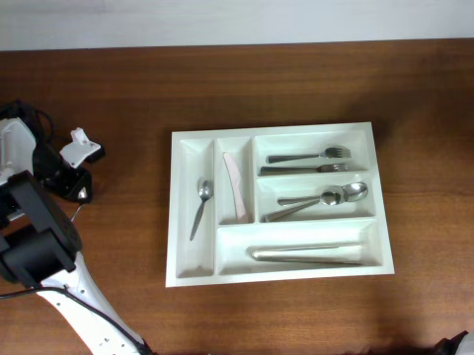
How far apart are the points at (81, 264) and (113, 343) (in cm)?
12.6
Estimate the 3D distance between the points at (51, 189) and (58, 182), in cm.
2.5
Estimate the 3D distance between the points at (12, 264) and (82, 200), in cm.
36.2
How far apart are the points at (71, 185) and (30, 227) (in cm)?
28.1
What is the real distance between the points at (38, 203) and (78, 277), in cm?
11.4
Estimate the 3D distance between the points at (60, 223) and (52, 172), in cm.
28.0
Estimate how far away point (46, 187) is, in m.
0.86
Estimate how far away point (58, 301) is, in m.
0.60
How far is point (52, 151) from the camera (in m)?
0.81
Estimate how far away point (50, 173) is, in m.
0.81
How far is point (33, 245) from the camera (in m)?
0.57
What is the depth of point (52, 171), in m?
0.81
